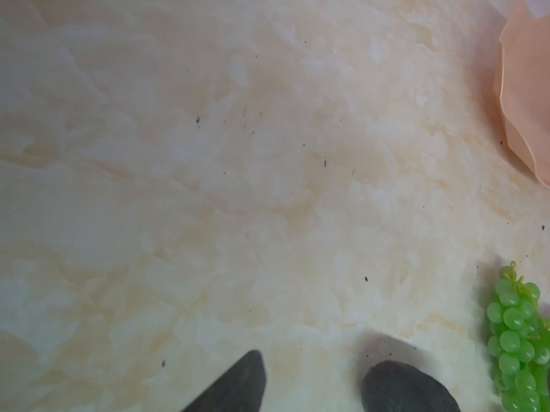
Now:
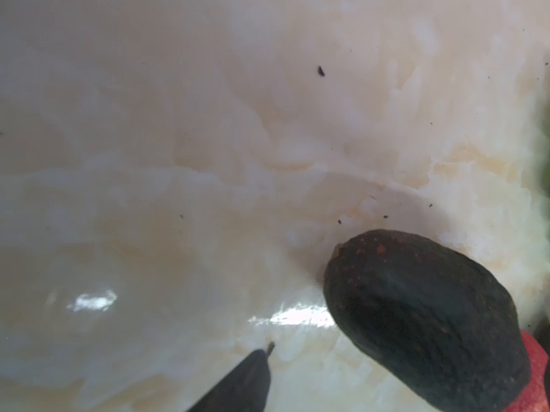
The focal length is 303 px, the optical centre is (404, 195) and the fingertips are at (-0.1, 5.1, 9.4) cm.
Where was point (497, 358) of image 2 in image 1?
out of view
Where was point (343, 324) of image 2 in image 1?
[368, 411]
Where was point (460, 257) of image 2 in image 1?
[432, 380]
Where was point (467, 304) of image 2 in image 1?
[432, 401]
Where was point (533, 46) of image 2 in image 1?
[469, 258]
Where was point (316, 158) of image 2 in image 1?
[360, 320]
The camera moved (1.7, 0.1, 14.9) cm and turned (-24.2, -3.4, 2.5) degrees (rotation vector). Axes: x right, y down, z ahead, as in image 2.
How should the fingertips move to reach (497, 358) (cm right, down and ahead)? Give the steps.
Same point in image 1: out of view, so can't triangulate
Estimated depth ≈ 10.8 cm
Right of the camera ≈ 3.3 cm
Down from the camera ≈ 5.4 cm
From the fingertips = (right, down, depth) - fingertips = (3.3, 5.4, 10.8) - (-0.1, 5.1, 9.4) = (3.4, 0.3, 1.4) cm
Would the fingertips close on that exact spot? maybe
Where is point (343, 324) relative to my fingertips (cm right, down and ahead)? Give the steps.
Same point in image 1: (368, 411)
Lens distortion: small, but non-square pixels can throw off triangulation
Estimated depth ≈ 10.4 cm
Right of the camera ≈ -2.1 cm
Down from the camera ≈ 4.2 cm
From the fingertips = (right, down, depth) - fingertips = (-2.1, 4.2, 10.4) - (-0.1, 5.1, 9.4) = (-2.0, -0.9, 1.0) cm
Would the fingertips close on that exact spot? maybe
